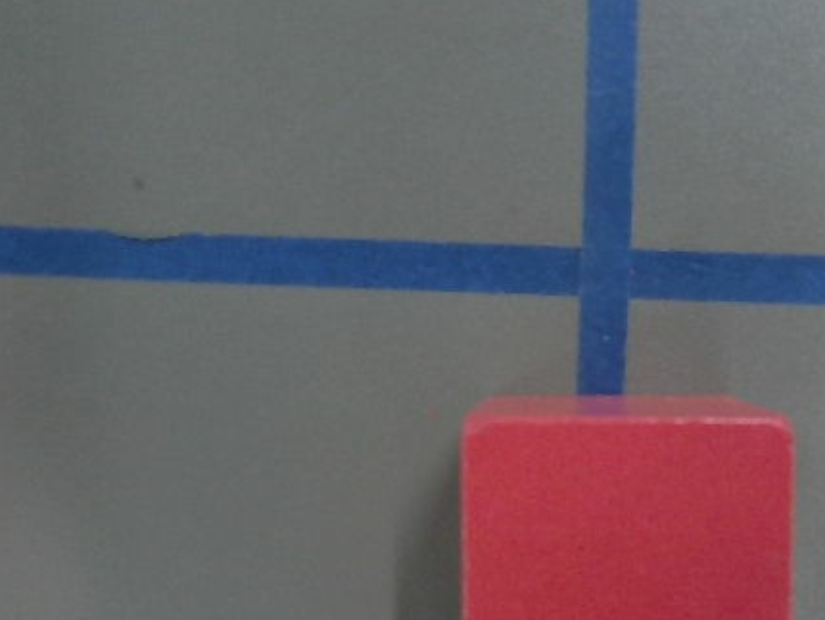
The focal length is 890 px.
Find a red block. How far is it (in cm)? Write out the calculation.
Pixel: (626, 519)
Opposite edges: (465, 564), (789, 564)
Size in the image = 789 - 465 = 324 px
True size ≈ 5.0 cm
Depth = focal length × true size / size in the image = 890 × 5.0 / 324 = 13.7 cm
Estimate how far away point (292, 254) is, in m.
0.184
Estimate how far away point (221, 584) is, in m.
0.190
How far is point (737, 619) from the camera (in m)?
0.138
